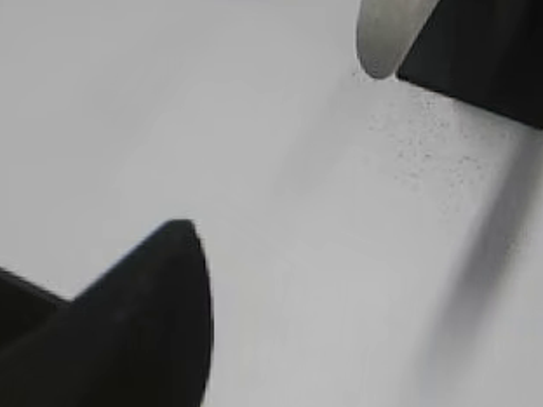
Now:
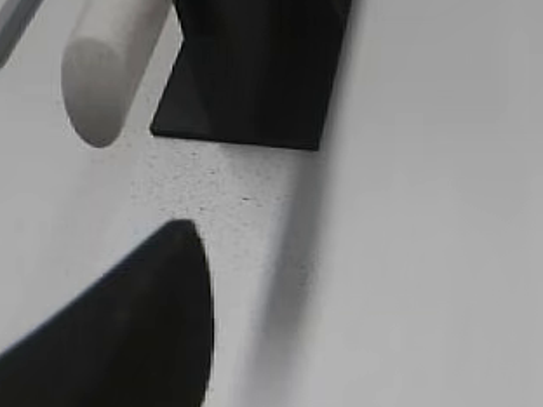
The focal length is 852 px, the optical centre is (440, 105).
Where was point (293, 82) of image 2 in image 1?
[535, 58]
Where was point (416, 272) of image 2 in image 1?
out of view
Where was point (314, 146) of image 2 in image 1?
[540, 125]
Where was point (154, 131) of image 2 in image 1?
[399, 73]
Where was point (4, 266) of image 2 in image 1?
[250, 161]
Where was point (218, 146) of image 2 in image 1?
[452, 102]
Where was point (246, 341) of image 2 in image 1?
[441, 289]
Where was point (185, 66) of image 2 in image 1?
[442, 18]
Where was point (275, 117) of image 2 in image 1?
[511, 87]
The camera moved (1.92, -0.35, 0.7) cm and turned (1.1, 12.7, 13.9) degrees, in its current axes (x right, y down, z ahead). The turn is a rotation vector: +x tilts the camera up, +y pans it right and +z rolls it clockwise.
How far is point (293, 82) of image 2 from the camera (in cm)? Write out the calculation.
In image 1: (535, 58)
Lens distortion: small
Corrected for the turn = (535, 58) rotated by (-1.1, -12.7, -13.9) degrees = (335, 76)
Shift in x = 335 - 293 = 42 px
Pixels from centre = 335 - 440 = -105 px
Depth = (focal length * move right - pixels from centre * move ahead) / shift = (852 * 1.92 - (-105) * 0.7) / 42 = (1635.84 - (-73.5)) / 42 = 1709.34 / 42 = 40.7 cm
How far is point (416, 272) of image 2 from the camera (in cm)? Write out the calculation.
In image 1: out of view, so can't triangulate
Depth by eye ≈ 35.4 cm
